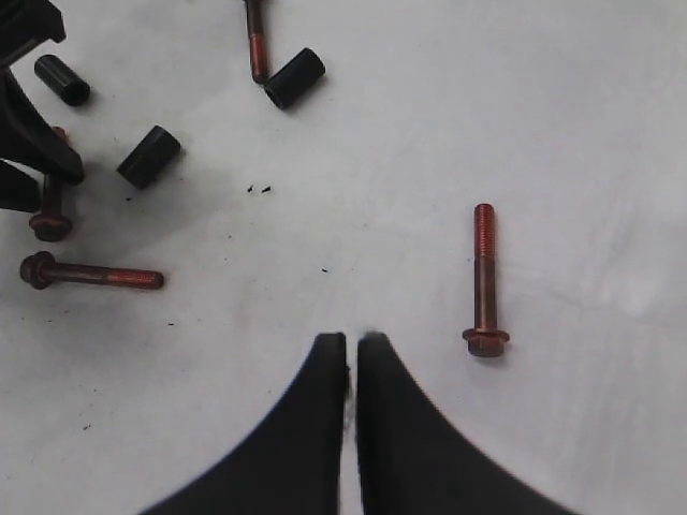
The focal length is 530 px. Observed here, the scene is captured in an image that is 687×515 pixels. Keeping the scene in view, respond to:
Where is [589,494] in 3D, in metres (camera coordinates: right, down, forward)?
(0.099, 0.107, 0.217)

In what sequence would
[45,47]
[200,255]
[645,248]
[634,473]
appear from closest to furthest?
[634,473] → [645,248] → [200,255] → [45,47]

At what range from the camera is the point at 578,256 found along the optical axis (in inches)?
9.88

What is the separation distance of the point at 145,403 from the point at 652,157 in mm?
277

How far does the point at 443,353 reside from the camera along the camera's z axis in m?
0.244

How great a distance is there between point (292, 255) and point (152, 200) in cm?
8.9

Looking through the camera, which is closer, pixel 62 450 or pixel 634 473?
pixel 634 473

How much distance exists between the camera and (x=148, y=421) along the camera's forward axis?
25.3 cm

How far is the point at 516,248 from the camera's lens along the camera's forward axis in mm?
257

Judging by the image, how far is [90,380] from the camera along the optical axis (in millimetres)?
264

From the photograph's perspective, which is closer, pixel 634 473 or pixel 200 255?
pixel 634 473

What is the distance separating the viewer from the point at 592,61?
0.286 m

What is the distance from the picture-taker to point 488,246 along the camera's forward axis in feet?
0.830

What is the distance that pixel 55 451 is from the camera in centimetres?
25.4

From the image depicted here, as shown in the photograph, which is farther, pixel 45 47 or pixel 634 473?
pixel 45 47

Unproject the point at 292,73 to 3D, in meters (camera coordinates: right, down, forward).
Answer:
(-0.032, -0.090, 0.296)

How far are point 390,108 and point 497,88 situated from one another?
5.9cm

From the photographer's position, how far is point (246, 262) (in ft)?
0.899

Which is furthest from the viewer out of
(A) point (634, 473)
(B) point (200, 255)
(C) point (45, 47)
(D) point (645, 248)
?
(C) point (45, 47)

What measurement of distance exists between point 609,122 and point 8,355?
33.3 cm

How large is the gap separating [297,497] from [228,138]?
26.3cm

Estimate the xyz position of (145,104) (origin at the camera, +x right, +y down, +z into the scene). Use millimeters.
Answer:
(-123, -78, 318)
